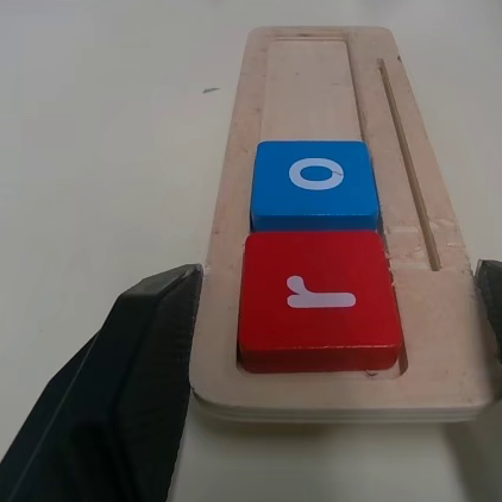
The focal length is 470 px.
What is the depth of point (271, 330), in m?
0.087
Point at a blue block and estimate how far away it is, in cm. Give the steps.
Position in the image: (312, 186)
Edges: (252, 186), (375, 186)
Size in pixels = 375 - 252 = 123 px
Actual size: about 3.1 cm
Distance from the camera = focal length * actual size / size in pixels = 470 * 3.1 / 123 = 11.8 cm
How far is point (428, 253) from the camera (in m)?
0.115
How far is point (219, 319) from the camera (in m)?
0.096
